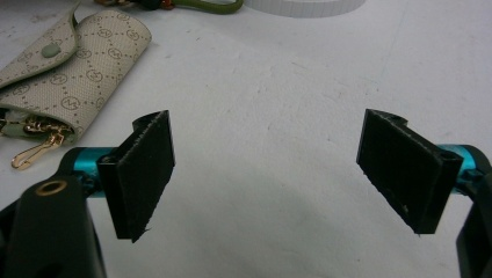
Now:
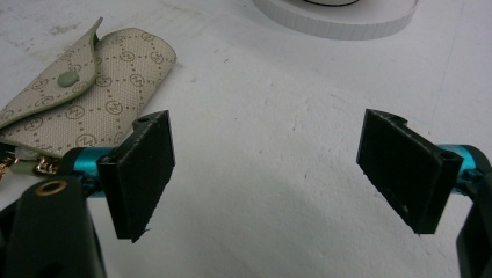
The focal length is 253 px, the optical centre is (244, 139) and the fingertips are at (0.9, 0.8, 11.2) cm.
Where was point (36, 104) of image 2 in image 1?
[23, 72]
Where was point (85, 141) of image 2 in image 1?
[69, 103]
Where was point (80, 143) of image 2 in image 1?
[65, 103]
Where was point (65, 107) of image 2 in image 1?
[49, 75]
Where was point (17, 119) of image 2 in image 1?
[5, 86]
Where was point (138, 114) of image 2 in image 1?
[118, 84]
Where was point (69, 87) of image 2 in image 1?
[51, 57]
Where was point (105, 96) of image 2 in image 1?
[85, 66]
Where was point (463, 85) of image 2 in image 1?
[409, 50]
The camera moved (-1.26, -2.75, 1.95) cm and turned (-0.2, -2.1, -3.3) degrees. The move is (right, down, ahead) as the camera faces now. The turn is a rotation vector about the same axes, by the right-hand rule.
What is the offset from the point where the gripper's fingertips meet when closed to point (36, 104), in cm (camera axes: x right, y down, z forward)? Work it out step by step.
Same point in image 1: (23, 72)
Lens distortion: small
With the camera's turn undone = (23, 72) rotated by (0.2, 2.1, 3.3) degrees = (43, 61)
Disparity in y = 61 - 104 = -43 px
Pixels from centre = 61 - 139 = -78 px
Depth = (focal length * move down - pixels from centre * move ahead) / disparity = (253 * (-2.75) - (-78) * 1.95) / (-43) = (-695.75 - (-152.1)) / (-43) = -543.65 / (-43) = 12.6 cm
Right of the camera ≈ -10.5 cm
Down from the camera ≈ -1.8 cm
From the fingertips = (right, down, depth) - fingertips = (-10.5, -1.8, 12.6) - (0.9, 0.8, 11.2) = (-11.4, -2.6, 1.4) cm
Between the fingers? no
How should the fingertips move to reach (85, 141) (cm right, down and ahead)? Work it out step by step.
Same point in image 1: (69, 103)
Lens distortion: small
With the camera's turn undone = (69, 103) rotated by (0.2, 2.1, 3.3) degrees = (85, 93)
Disparity in y = 93 - 141 = -48 px
Pixels from centre = 93 - 139 = -46 px
Depth = (focal length * move down - pixels from centre * move ahead) / disparity = (253 * (-2.75) - (-46) * 1.95) / (-48) = (-695.75 - (-89.7)) / (-48) = -606.05 / (-48) = 12.6 cm
Right of the camera = (x - centre x) * depth / focal length = (85 - 244) * 12.6 / 253 = -7.9 cm
Down from the camera = (y - centre y) * depth / focal length = (141 - 139) * 12.6 / 253 = 0.1 cm
From the fingertips = (right, down, depth) - fingertips = (-7.9, 0.1, 12.6) - (0.9, 0.8, 11.2) = (-8.8, -0.7, 1.4) cm
Between the fingers? no
